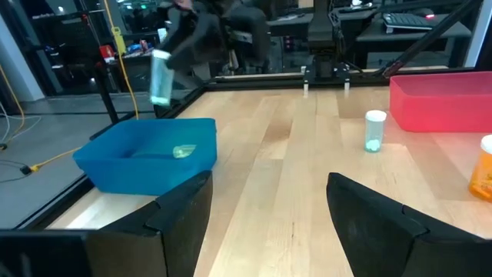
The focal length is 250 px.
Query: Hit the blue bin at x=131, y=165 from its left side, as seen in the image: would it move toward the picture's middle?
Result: yes
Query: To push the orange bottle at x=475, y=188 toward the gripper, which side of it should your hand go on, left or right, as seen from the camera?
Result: right
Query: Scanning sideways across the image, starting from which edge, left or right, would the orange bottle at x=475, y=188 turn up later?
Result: left
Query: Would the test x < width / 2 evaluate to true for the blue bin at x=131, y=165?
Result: yes
